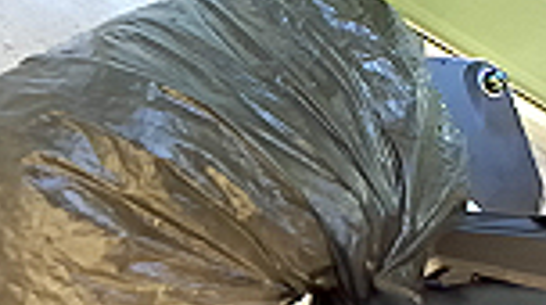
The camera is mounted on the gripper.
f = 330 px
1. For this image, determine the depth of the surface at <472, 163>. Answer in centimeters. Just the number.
53
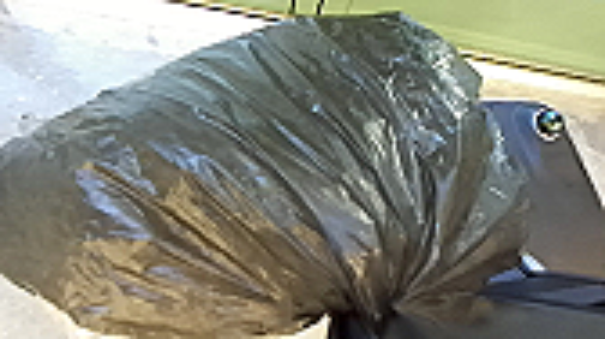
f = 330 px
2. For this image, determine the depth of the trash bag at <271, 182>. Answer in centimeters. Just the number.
13
